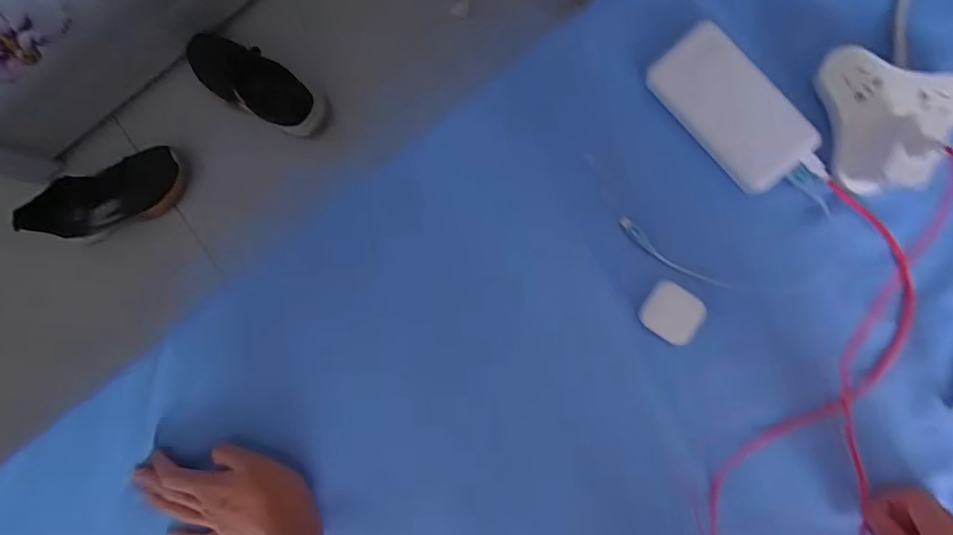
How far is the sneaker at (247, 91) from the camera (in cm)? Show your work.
Edges: (190, 39), (318, 129)
Real size across the view ≈ 27.8 cm
Size in pixels = √((318 − 190)² + (129 − 39)²) = 156 px
Focal length ≈ 530 px
Depth = focal length × real size / size in pixels = 530 × 27.8 / 156 = 94.4 cm
